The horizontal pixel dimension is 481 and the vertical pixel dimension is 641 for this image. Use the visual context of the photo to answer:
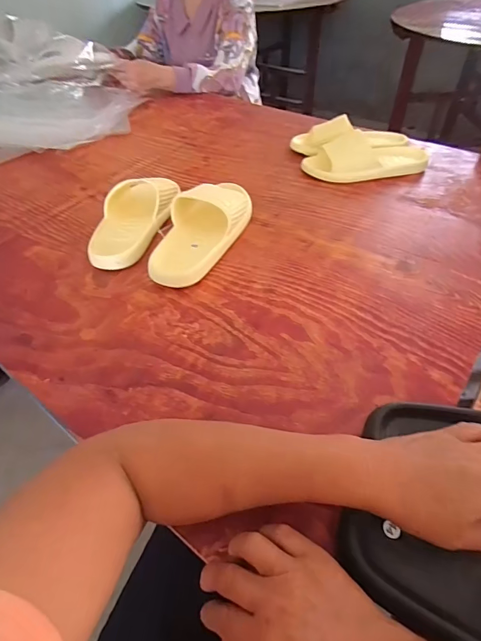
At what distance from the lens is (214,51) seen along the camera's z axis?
1298 mm

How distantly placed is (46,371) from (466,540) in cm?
43.4

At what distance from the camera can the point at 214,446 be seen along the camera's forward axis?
29.4cm

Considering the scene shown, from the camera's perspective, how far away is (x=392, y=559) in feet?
0.939

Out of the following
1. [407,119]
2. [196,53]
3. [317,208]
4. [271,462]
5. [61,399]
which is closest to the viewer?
[271,462]

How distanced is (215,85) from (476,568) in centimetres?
133.2

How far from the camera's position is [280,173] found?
773 mm

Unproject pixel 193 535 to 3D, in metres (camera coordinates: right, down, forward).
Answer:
(-0.039, 0.179, 0.318)

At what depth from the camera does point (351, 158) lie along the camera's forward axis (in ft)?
2.417

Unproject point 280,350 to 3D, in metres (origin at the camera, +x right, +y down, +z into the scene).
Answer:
(0.048, 0.035, 0.452)

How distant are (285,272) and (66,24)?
2.063 m

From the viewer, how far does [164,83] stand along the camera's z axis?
1.152 m

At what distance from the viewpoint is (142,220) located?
0.607 m

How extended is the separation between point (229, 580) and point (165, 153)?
2.767 ft

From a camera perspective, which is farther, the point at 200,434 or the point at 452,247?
the point at 452,247

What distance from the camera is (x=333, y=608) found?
0.802 feet

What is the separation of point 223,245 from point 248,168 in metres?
0.297

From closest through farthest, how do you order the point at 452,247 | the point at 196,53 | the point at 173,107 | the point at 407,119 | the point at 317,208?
the point at 452,247 < the point at 317,208 < the point at 173,107 < the point at 196,53 < the point at 407,119

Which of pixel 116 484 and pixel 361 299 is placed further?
pixel 361 299

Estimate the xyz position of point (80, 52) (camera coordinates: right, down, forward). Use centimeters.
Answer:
(-43.2, -72.2, 102.4)

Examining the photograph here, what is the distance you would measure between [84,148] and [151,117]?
253 mm

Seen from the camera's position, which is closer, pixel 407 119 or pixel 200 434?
pixel 200 434

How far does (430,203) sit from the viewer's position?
0.686 metres
